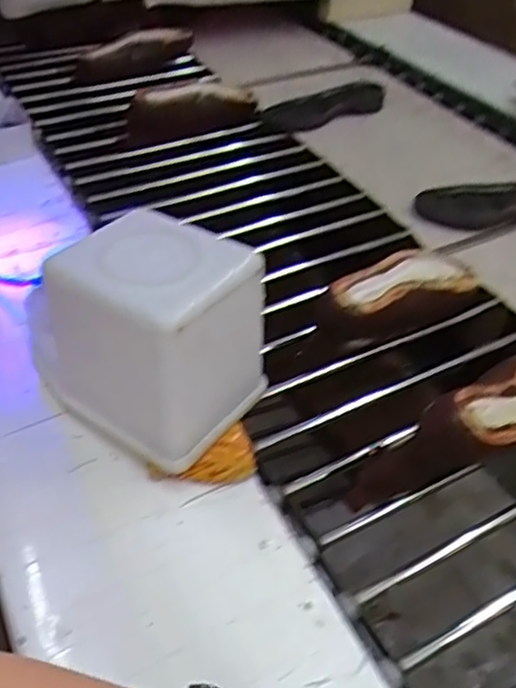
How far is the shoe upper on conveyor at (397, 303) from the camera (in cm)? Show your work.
Opposite edges: (319, 326), (468, 268)
Actual size ~ 19.8 cm
Size in the image = sqrt((468 - 319)**2 + (326 - 268)**2) = 160 px
Focal length ~ 650 px
Depth = focal length * actual size / size in the image = 650 * 19.8 / 160 = 80.4 cm
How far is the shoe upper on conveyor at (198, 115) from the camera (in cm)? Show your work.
Opposite edges: (124, 128), (256, 99)
Actual size ~ 26.0 cm
Size in the image = sqrt((256 - 124)**2 + (128 - 99)**2) = 135 px
Depth = focal length * actual size / size in the image = 650 * 26.0 / 135 = 125.2 cm
